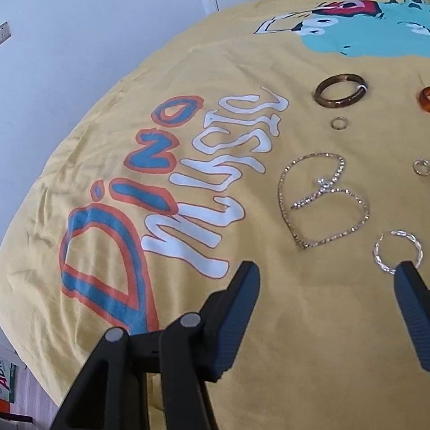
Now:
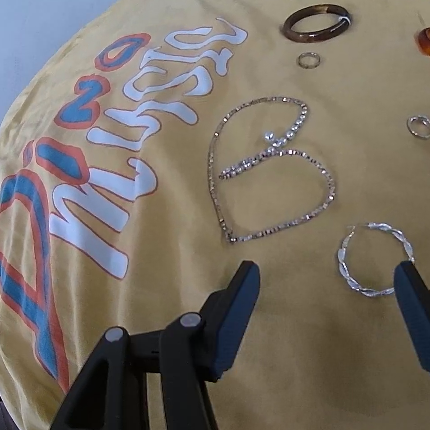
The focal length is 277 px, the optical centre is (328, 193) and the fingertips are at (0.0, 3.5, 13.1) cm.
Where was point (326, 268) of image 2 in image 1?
[367, 260]
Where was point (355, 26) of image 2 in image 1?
[371, 92]
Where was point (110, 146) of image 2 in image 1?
[194, 187]
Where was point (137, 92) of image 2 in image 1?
[207, 147]
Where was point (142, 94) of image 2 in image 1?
[214, 149]
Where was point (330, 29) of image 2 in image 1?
[352, 96]
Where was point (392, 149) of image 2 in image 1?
[404, 184]
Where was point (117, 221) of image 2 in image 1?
[210, 240]
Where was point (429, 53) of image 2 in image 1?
[427, 110]
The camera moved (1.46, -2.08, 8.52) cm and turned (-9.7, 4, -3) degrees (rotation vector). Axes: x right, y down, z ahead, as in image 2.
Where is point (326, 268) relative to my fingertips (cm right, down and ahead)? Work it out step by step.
Match in image 1: (367, 260)
Lens distortion: small
Without the rotation = (367, 260) rotated by (9.7, -4, 3) degrees = (344, 213)
Parallax in y = 213 - 268 = -55 px
Pixels from centre = 213 - 193 = 20 px
Depth = (focal length * move down - pixels from centre * move ahead) / parallax = (277 * (-2.08) - 20 * 8.52) / (-55) = (-576.16 - 170.4) / (-55) = -746.56 / (-55) = 13.6 cm
Right of the camera = (x - centre x) * depth / focal length = (326 - 328) * 13.6 / 277 = -0.1 cm
Down from the camera = (y - centre y) * depth / focal length = (268 - 193) * 13.6 / 277 = 3.7 cm
Offset = (right, down, depth) - fingertips = (-0.1, 3.7, 13.6) - (0.0, 3.5, 13.1) = (-0.1, 0.2, 0.5) cm
Would the fingertips close on that exact spot? yes
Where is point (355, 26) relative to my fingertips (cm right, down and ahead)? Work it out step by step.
Match in image 1: (371, 92)
Lens distortion: too large to triangulate
Estimated depth: about 25.5 cm
Right of the camera: about 3.0 cm
Down from the camera: about -17.7 cm
Offset = (right, down, depth) - fingertips = (3.0, -17.7, 25.5) - (0.0, 3.5, 13.1) = (3.0, -21.2, 12.4) cm
Would the fingertips close on that exact spot? no
